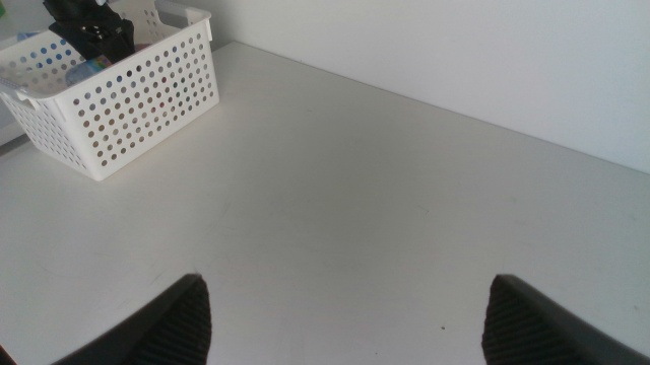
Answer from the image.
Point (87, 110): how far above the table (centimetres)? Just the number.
11.2
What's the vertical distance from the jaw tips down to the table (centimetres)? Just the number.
28.2
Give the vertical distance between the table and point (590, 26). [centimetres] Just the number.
16.0
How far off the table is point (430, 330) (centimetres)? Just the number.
0.0
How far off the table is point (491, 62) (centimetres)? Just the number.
8.9
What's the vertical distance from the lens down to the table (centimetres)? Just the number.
38.4
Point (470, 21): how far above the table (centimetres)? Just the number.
14.0
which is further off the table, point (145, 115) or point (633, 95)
point (633, 95)
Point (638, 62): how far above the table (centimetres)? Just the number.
12.9
